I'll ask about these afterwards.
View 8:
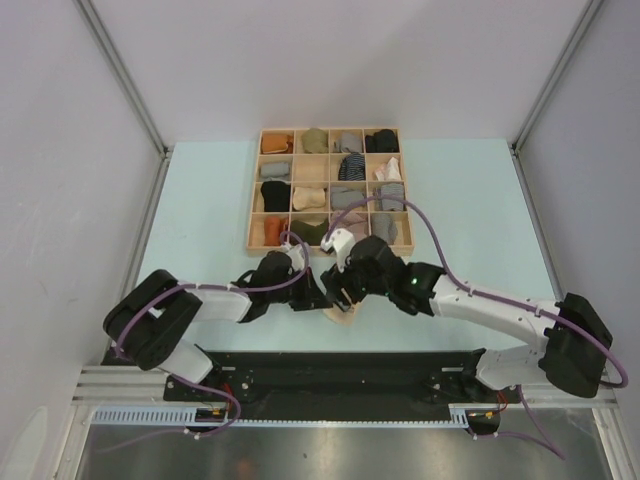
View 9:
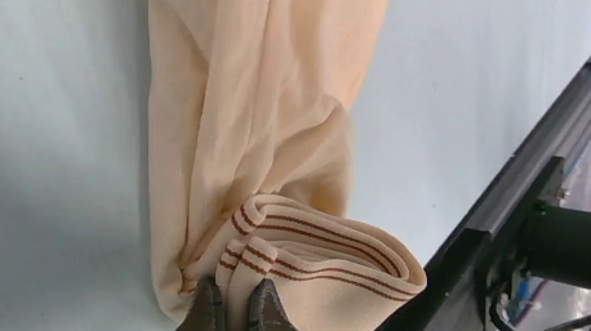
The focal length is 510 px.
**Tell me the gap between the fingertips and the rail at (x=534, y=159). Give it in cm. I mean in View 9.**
Approximately 40.0cm.

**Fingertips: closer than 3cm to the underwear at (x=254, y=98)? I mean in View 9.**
No.

